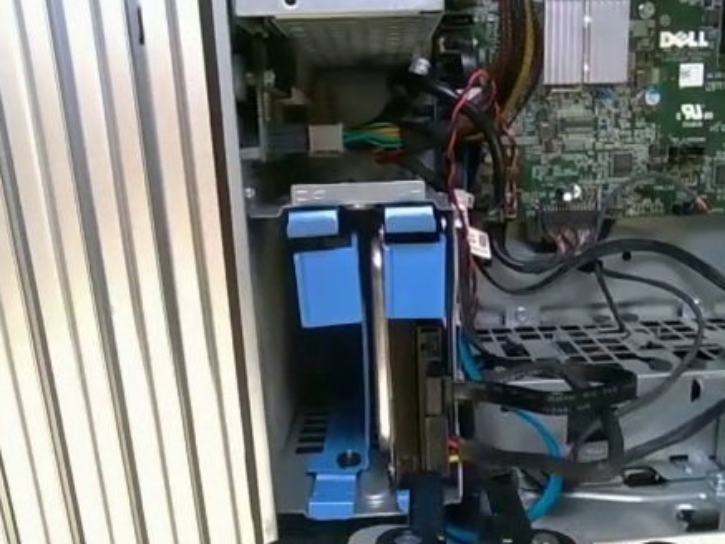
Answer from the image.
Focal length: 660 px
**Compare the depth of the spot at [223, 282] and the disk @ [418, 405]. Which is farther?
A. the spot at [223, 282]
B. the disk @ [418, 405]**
A

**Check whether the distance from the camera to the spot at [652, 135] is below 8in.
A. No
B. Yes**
A

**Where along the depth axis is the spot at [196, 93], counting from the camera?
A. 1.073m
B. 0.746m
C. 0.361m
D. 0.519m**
C

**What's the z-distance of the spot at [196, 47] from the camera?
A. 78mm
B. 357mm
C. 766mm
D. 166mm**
B

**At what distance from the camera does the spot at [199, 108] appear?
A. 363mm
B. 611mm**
A

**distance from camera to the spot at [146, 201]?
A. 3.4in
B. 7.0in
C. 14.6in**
C

